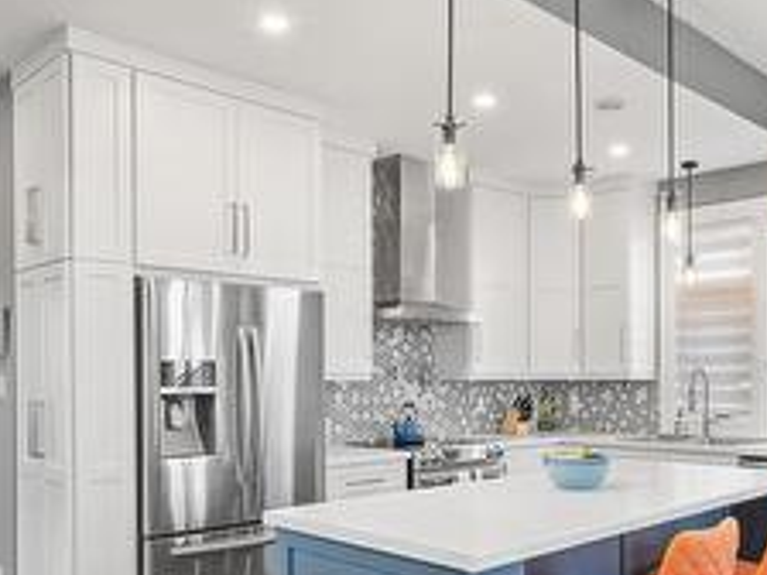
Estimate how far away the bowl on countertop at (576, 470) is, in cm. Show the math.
Opposite edges: (545, 468), (609, 468)
Real size ≈ 22.6 cm
Size in the image = 609 - 545 = 64 px
Focal length ≈ 830 px
Depth = focal length · real size / size in the image = 830 · 22.6 / 64 = 293.1 cm
